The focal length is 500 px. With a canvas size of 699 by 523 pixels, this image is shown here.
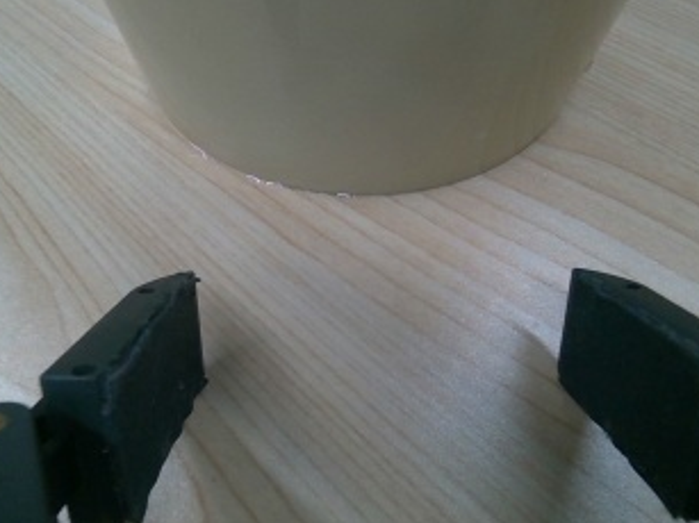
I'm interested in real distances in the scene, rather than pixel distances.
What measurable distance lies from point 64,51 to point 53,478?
14.5 cm

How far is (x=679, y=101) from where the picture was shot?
0.145m

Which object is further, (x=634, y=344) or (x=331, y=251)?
(x=331, y=251)

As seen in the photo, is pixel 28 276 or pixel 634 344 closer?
pixel 634 344

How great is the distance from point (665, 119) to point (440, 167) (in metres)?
0.073

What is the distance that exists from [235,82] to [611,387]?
0.088m

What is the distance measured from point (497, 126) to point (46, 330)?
111 mm

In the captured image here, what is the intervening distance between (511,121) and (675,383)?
70mm

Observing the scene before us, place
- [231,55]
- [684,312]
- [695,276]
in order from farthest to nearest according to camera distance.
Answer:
1. [695,276]
2. [231,55]
3. [684,312]

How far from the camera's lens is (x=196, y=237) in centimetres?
11.9

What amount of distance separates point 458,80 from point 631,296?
0.164 feet

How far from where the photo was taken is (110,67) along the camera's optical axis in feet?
0.491

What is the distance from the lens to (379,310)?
0.363ft

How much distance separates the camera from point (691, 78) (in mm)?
150

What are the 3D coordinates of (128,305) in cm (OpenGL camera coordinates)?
(-3.3, -0.7, -7.4)

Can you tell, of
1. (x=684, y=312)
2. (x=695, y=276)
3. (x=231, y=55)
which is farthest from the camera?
(x=695, y=276)

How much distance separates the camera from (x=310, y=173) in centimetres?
12.0

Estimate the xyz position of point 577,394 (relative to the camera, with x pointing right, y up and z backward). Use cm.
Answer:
(4.5, -2.6, -9.8)

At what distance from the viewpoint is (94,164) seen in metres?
0.130

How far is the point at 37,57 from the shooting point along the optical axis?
151 millimetres

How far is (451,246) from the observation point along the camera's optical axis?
119 millimetres

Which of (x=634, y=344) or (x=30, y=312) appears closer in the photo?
(x=634, y=344)

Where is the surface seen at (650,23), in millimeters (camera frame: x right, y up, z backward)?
(98, 78, -163)
